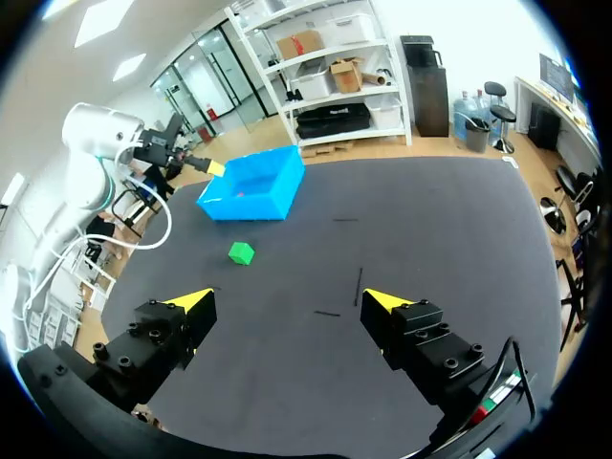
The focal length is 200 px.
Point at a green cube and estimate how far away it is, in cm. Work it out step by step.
Location: (241, 252)
Edge pixels: (230, 248), (252, 258)
Apparent span = sqrt((252 - 230)^2 + (258 - 248)^2) = 24 px
Actual span: about 4.5 cm
Depth = focal length * actual span / apparent span = 200 * 4.5 / 24 = 37.5 cm
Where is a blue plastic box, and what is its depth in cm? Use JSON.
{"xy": [258, 185], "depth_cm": 52.2}
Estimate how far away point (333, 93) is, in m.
1.421
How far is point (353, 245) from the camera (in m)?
0.307
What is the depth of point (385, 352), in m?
0.073
